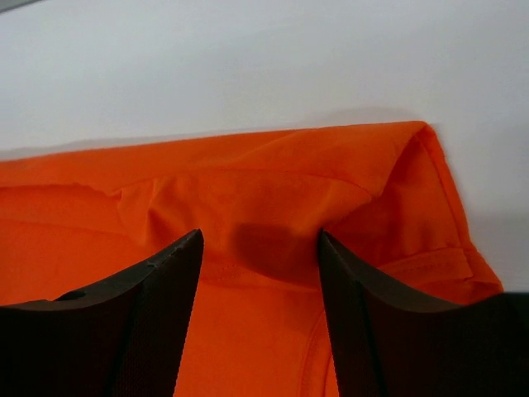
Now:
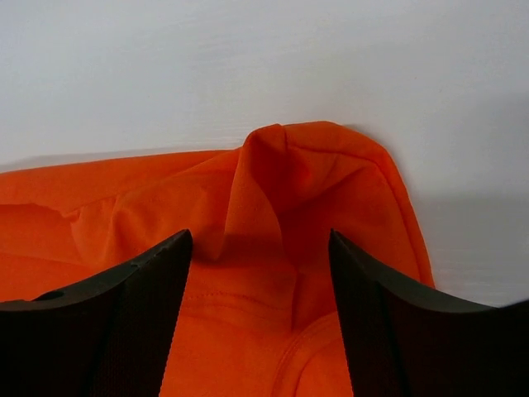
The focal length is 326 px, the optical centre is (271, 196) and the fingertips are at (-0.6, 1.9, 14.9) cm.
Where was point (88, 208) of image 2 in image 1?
[129, 188]
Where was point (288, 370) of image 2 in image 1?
[322, 337]
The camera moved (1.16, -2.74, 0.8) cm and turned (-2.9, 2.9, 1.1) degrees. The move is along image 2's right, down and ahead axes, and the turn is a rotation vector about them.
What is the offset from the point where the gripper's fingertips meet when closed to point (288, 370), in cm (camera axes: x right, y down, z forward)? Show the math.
Match in image 1: (322, 337)
Lens distortion: small
Corrected for the turn = (322, 337) rotated by (2.9, -2.9, -1.1) degrees = (307, 316)
Parallax in y = 316 - 370 = -54 px
Pixels from centre = 316 - 196 = 120 px
Depth = (focal length * move down - pixels from centre * move ahead) / parallax = (326 * (-2.74) - 120 * 0.8) / (-54) = (-893.24 - 96) / (-54) = -989.24 / (-54) = 18.3 cm
Right of the camera = (x - centre x) * depth / focal length = (288 - 271) * 18.3 / 326 = 1.0 cm
Down from the camera = (y - centre y) * depth / focal length = (370 - 196) * 18.3 / 326 = 9.8 cm
Offset = (right, down, depth) - fingertips = (1.0, 9.8, 18.3) - (-0.6, 1.9, 14.9) = (1.6, 7.9, 3.4) cm
If I closed now, would that point be between the fingertips? no
